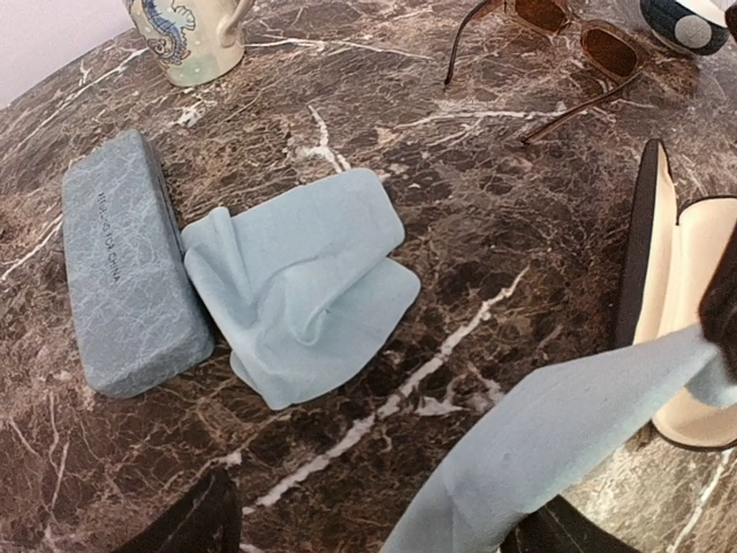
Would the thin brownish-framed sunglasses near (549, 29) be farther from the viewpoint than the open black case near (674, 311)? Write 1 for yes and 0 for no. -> 1
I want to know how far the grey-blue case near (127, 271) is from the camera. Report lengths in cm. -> 17.1cm
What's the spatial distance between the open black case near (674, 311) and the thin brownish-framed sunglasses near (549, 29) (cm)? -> 28.5cm
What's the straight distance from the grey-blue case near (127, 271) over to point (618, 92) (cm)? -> 37.2cm
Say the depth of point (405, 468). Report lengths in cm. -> 15.9cm
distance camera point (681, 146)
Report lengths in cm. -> 22.8cm
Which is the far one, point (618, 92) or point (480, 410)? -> point (618, 92)
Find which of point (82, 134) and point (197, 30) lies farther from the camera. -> point (82, 134)
